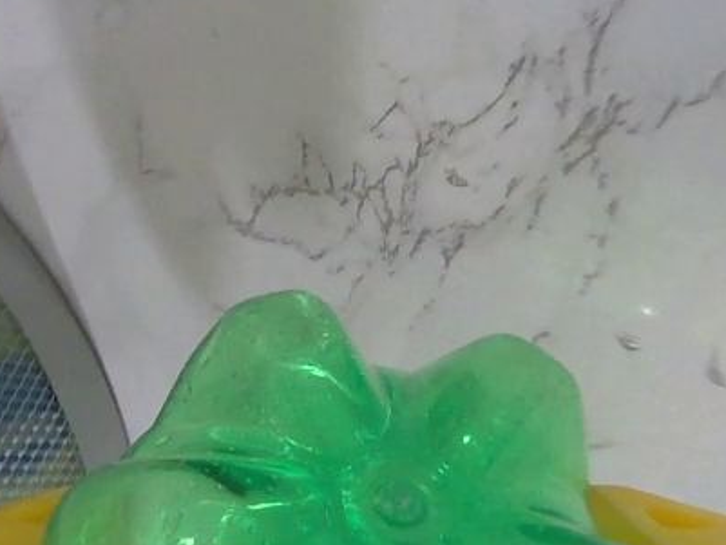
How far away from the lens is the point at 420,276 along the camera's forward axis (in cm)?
13.9

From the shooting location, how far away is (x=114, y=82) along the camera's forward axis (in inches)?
6.41

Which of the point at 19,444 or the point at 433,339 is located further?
the point at 19,444

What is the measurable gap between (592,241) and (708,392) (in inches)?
1.23

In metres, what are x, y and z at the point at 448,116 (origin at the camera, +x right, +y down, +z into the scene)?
(0.015, -0.028, 0.125)

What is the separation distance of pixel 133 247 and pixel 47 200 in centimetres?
3.2

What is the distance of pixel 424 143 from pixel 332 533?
79 mm

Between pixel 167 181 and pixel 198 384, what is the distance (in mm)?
99

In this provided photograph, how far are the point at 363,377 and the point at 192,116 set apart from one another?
0.315ft

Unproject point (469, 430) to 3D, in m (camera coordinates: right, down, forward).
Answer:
(0.011, 0.016, 0.074)

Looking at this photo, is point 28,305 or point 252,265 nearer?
point 252,265

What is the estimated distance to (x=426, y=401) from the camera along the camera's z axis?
0.08m

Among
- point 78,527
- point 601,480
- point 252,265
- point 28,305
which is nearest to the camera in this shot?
point 78,527

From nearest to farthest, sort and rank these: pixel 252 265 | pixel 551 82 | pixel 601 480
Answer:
pixel 551 82 < pixel 601 480 < pixel 252 265

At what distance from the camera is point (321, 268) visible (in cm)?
15.1

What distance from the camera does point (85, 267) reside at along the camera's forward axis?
19.1 centimetres

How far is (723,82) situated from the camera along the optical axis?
0.10m

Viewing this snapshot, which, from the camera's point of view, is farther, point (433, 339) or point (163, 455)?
point (433, 339)

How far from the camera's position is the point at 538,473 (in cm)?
7.3

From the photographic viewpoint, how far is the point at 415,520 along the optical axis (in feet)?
0.23

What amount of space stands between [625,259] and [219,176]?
0.09 meters

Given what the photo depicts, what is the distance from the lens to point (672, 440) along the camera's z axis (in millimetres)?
125

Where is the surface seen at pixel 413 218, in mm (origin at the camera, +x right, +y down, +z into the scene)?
(10, -10, 136)
